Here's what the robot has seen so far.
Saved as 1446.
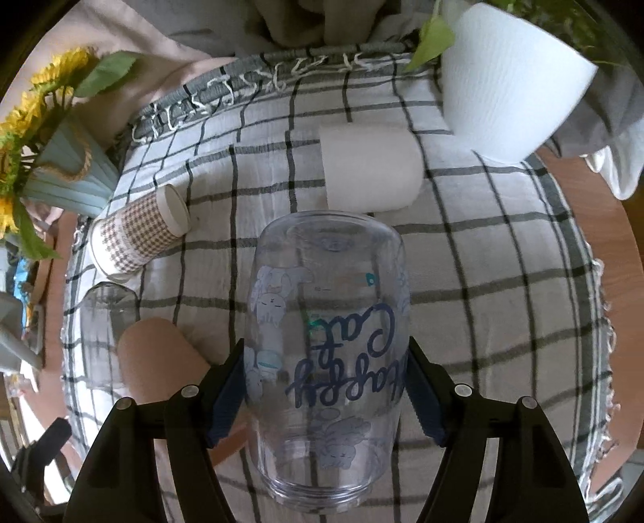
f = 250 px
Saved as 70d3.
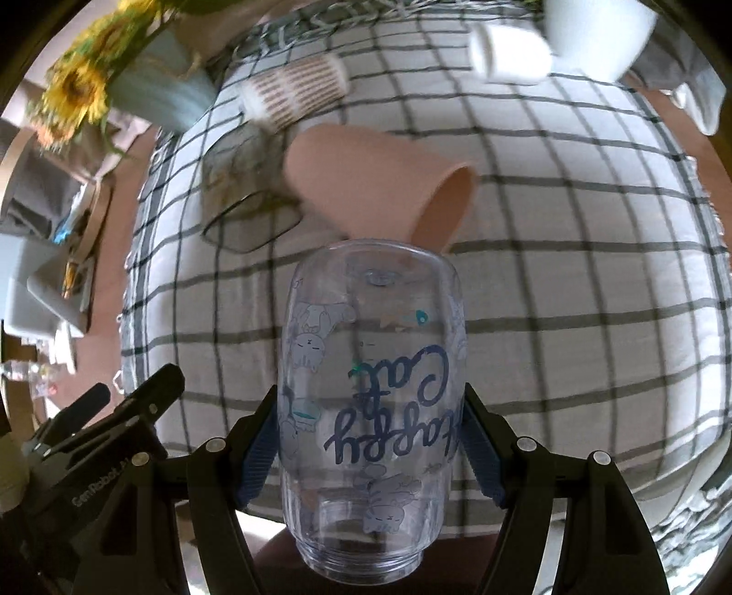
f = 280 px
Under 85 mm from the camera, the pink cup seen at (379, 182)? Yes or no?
No.

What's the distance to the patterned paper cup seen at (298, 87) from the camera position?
About 175 mm.

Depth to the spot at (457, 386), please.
About 88 mm.

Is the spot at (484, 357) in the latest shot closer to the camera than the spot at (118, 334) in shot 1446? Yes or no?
Yes.

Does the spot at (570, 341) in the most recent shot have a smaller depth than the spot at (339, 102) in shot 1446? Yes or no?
Yes.

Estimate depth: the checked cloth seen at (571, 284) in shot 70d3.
About 151 mm.

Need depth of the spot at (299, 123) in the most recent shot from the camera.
About 220 mm.

